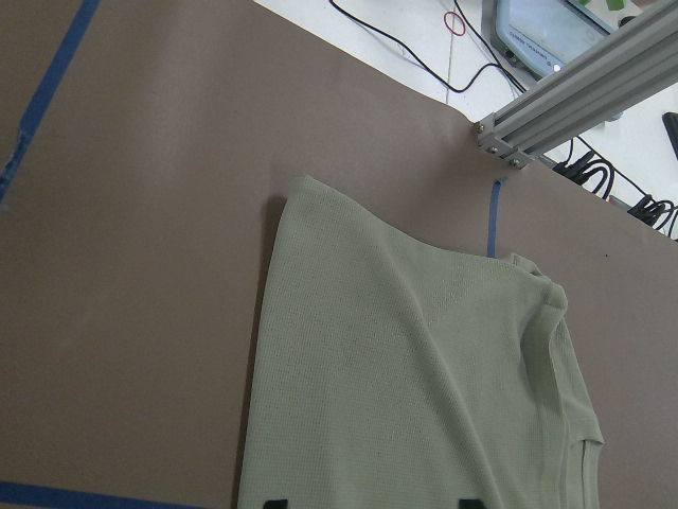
is the camera less than 79cm away from pixel [131, 242]
(yes/no)
Yes
Checking: how far is pixel [103, 368] from my camera right now, in cm?
29.3cm
From the viewpoint of this shot, is pixel [450, 121] under 41cm away? (yes/no)
No
